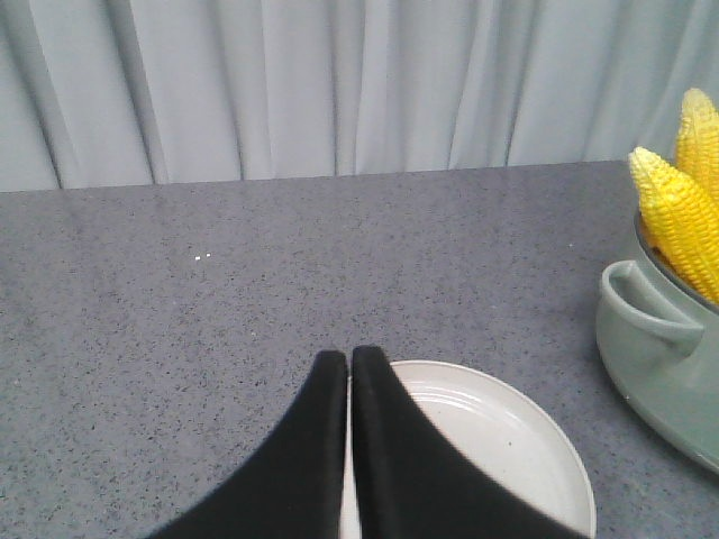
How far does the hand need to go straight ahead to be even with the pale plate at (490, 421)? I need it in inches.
9.3 in
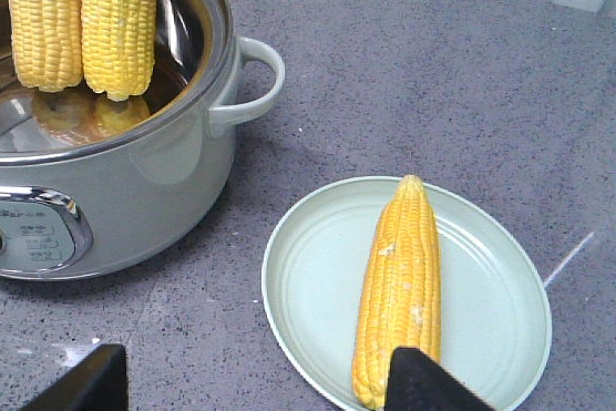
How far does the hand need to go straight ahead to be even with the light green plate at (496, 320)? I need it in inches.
9.3 in
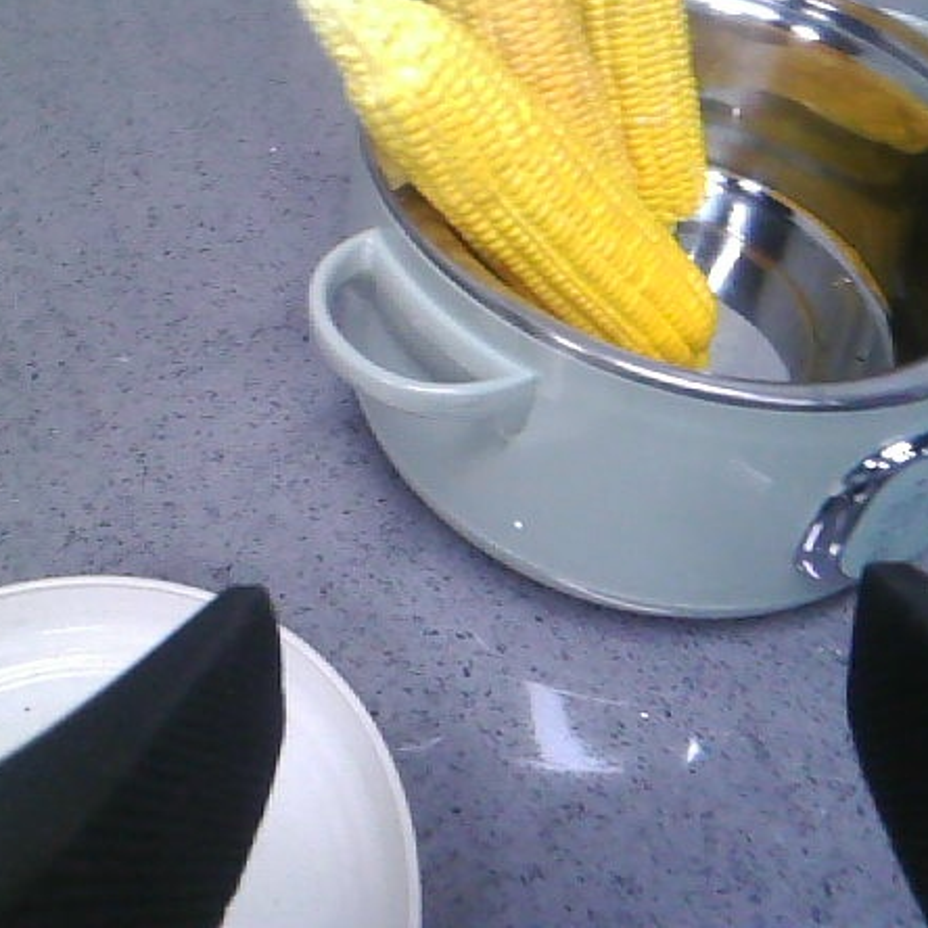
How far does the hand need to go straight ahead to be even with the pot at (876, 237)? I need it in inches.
12.5 in
